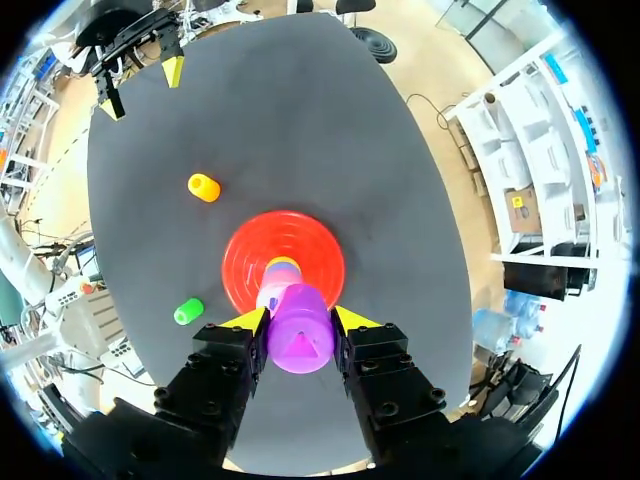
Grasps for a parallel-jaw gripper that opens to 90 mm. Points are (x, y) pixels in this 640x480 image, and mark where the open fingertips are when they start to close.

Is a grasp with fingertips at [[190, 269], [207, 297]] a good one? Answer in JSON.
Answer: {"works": false, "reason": "misses"}

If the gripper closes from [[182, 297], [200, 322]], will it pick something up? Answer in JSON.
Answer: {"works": true}

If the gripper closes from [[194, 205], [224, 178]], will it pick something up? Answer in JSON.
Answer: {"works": true}

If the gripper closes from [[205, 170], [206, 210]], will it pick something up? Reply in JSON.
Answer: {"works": true}

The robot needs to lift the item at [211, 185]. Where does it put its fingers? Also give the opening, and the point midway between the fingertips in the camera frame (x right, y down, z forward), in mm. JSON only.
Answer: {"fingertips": [[198, 204], [215, 173]], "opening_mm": 50, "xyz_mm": [-140, -62, 265]}

